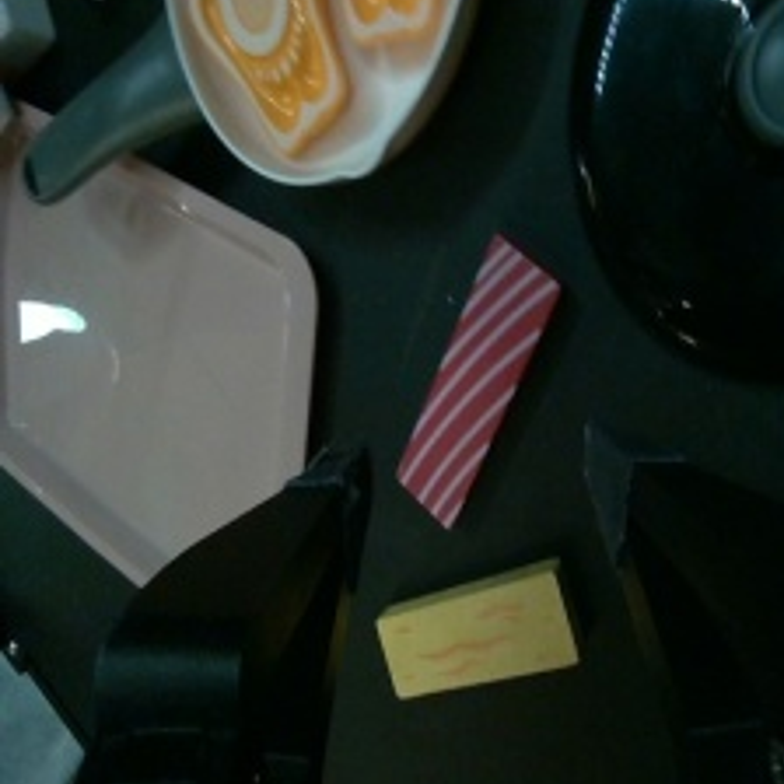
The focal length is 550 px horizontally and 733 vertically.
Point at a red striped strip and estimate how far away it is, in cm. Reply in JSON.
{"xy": [481, 372], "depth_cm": 17.4}
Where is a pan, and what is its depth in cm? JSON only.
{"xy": [316, 33], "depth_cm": 17.0}
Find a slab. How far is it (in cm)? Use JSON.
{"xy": [141, 365], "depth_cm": 25.7}
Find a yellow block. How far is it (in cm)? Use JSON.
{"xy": [481, 631], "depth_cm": 18.5}
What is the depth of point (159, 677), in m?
0.070
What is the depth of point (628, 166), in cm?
14.7
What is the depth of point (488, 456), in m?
0.186
